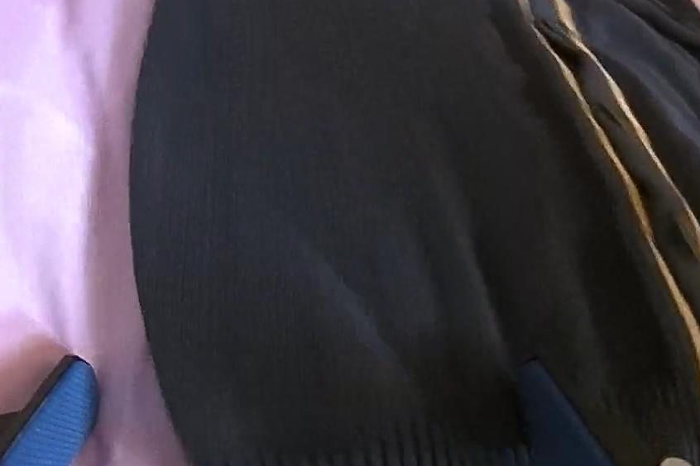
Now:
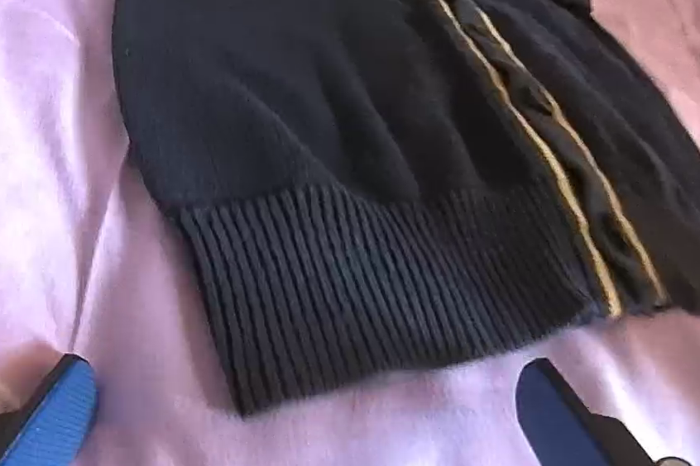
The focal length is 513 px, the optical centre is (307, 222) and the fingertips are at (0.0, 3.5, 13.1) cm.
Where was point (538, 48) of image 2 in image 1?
[674, 130]
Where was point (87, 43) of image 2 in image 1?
[102, 148]
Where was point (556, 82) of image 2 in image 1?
[696, 186]
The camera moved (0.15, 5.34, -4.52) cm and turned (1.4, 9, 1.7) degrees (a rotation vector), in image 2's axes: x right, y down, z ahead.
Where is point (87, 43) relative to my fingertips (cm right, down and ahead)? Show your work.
Same point in image 1: (102, 148)
Lens distortion: too large to triangulate
Estimated depth ≈ 17.6 cm
Right of the camera ≈ -8.5 cm
Down from the camera ≈ -6.9 cm
From the fingertips = (right, down, depth) - fingertips = (-8.5, -6.9, 17.6) - (0.0, 3.5, 13.1) = (-8.5, -10.4, 4.5) cm
Between the fingers? no
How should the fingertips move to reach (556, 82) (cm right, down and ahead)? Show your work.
Same point in image 1: (696, 186)
Lens distortion: too large to triangulate
Estimated depth ≈ 22.3 cm
Right of the camera ≈ 12.2 cm
Down from the camera ≈ -6.9 cm
From the fingertips = (right, down, depth) - fingertips = (12.2, -6.9, 22.3) - (0.0, 3.5, 13.1) = (12.2, -10.4, 9.2) cm
Between the fingers? no
